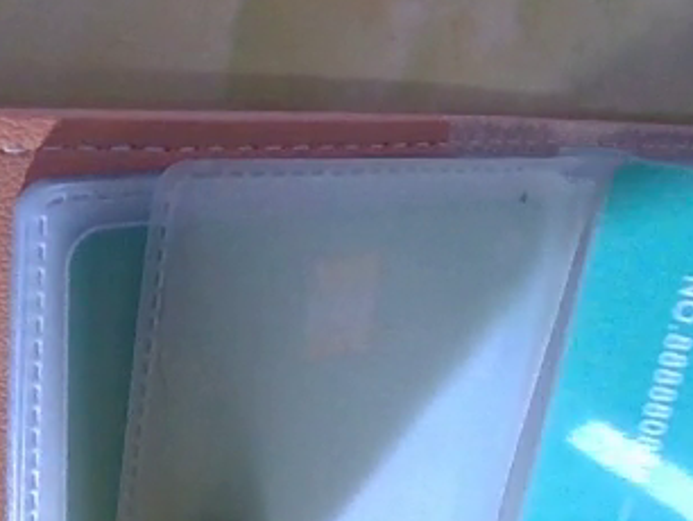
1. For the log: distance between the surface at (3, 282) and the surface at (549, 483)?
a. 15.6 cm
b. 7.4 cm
b.
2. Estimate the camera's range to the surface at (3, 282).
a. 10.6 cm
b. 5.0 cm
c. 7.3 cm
c.
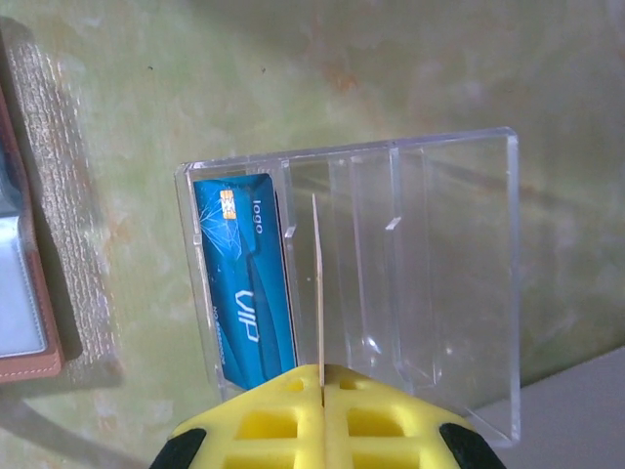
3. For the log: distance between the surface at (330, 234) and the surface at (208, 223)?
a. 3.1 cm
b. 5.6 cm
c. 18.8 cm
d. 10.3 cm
b.
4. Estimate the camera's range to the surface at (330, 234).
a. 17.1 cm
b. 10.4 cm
a.
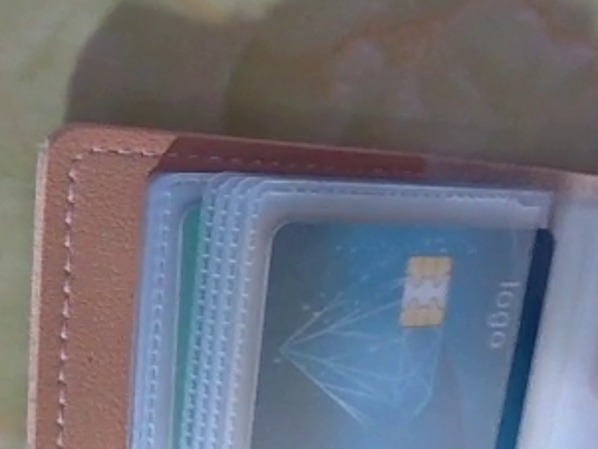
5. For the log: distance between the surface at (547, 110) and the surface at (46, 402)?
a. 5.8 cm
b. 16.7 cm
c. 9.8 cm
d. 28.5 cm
c.
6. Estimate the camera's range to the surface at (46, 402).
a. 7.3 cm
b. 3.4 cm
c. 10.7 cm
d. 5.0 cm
c.
